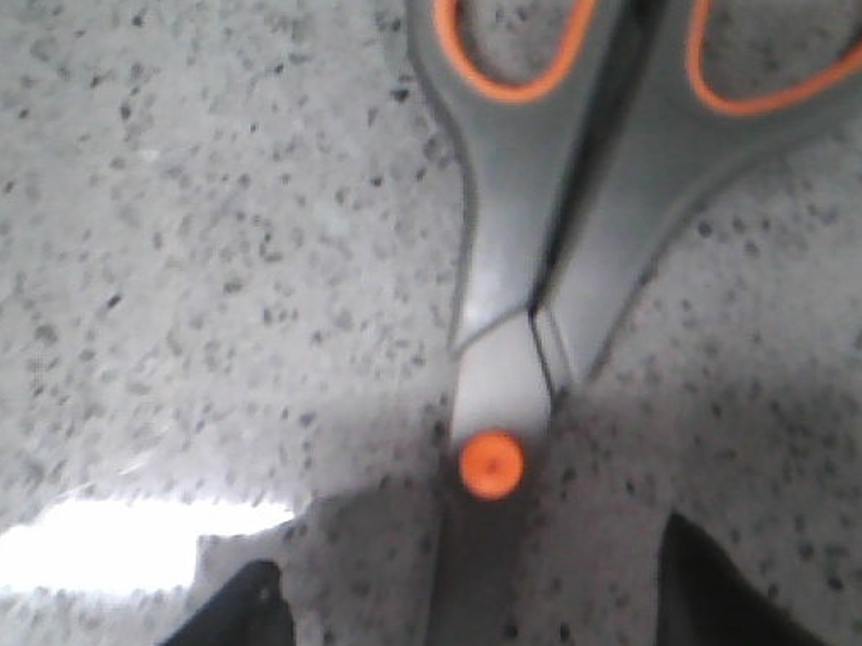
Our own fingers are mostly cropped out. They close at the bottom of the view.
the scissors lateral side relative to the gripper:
right
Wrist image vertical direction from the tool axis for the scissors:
up
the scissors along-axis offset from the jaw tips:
4 cm
